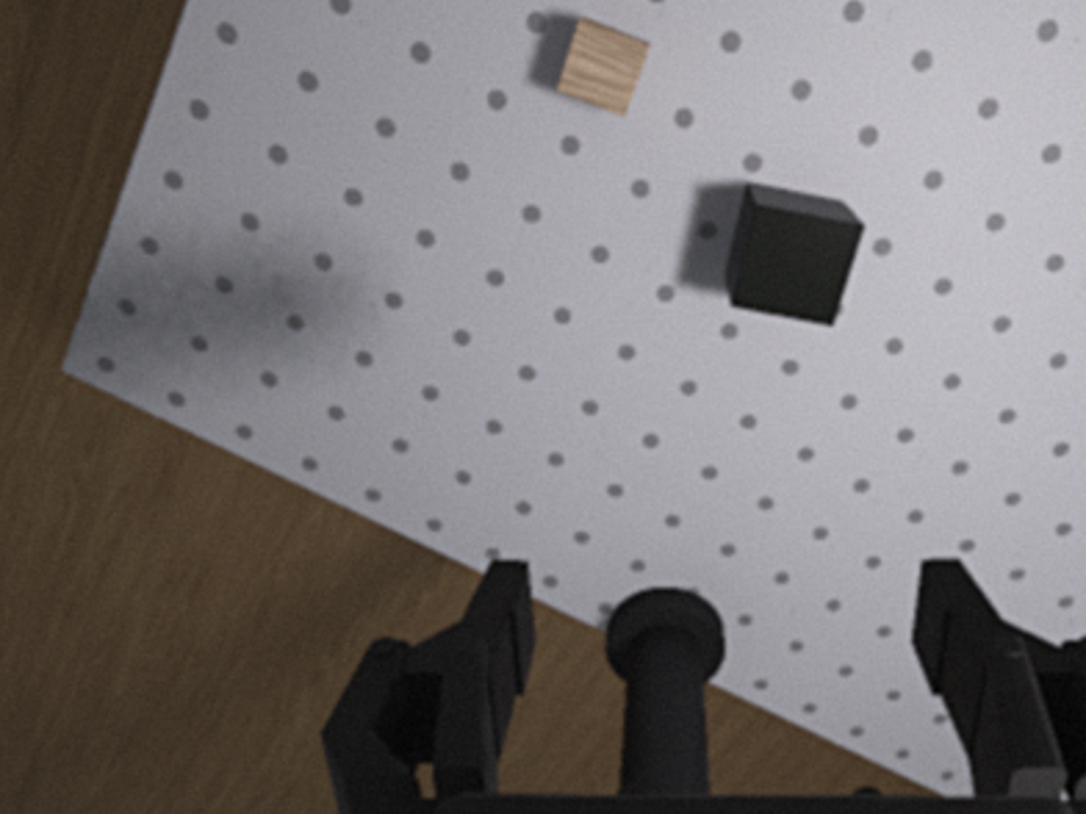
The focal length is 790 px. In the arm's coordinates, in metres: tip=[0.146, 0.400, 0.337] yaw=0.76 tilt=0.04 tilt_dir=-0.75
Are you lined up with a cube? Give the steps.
Cube: at (790, 253)
Spot straight below the gripper: (690, 227)
Error right in the picture ~ 0.052 m
Error up in the picture ~ 0.001 m
Picture right, in the arm's axes = (cos(yaw), sin(yaw)) = (cos(0.76), sin(0.76)) = (0.725, 0.689)
Picture up, in the arm's axes = (-sin(yaw), cos(yaw)) = (-0.689, 0.725)
Move = error right * picture right + error up * picture up = 0.052 * (0.725, 0.689) + 0.001 * (-0.689, 0.725) = (0.037, 0.037) m
New position = tip + move = (0.146, 0.400) + (0.037, 0.037) = (0.183, 0.437) m
Distance to move = sqrt(0.037**2 + 0.037**2) = 0.052 m
Lined up (within 0.02 m)? 0.052 >= 0.02, so no
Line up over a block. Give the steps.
Block: at (602, 65)
Spot straight below the gripper: (690, 227)
Error right in the picture ~ -0.045 m
Error up in the picture ~ 0.094 m
Picture right, in the arm's axes = (cos(yaw), sin(yaw)) = (cos(0.76), sin(0.76)) = (0.725, 0.689)
Picture up, in the arm's axes = (-sin(yaw), cos(yaw)) = (-0.689, 0.725)
Move = error right * picture right + error up * picture up = -0.045 * (0.725, 0.689) + 0.094 * (-0.689, 0.725) = (-0.097, 0.037) m
New position = tip + move = (0.146, 0.400) + (-0.097, 0.037) = (0.049, 0.437) m
Distance to move = sqrt((-0.097)**2 + 0.037**2) = 0.104 m
Lined up before the move (within 0.02 m)? 0.104 >= 0.02, so no
